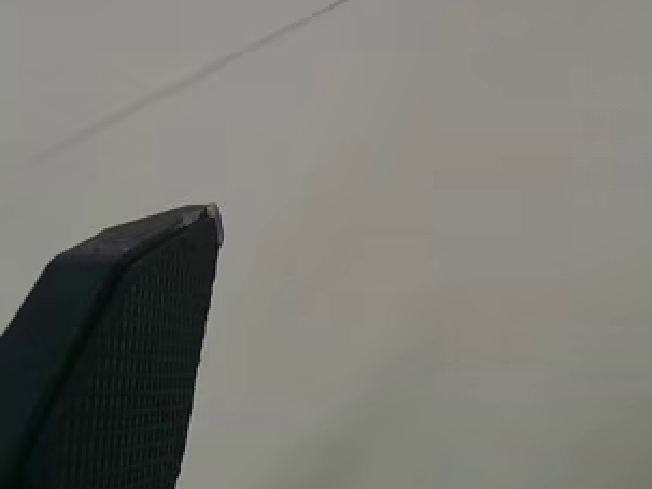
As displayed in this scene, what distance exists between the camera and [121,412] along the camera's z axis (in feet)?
0.251

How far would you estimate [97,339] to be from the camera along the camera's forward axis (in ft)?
0.234

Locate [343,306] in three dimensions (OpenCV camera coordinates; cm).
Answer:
(0.5, 1.5, 20.4)

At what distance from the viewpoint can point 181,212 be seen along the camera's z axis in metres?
0.099

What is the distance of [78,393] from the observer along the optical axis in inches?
2.69

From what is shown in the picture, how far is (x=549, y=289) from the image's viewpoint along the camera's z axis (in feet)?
0.648

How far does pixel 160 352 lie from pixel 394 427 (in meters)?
0.099

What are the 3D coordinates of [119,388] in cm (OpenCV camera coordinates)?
(-1.7, 1.2, 7.6)

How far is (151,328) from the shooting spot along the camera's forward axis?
0.083m

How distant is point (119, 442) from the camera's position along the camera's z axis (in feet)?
0.250

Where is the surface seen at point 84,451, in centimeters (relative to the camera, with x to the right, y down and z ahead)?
(-1.8, 1.6, 7.0)

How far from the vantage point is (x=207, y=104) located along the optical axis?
0.911 ft

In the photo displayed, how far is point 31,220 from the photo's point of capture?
243 millimetres
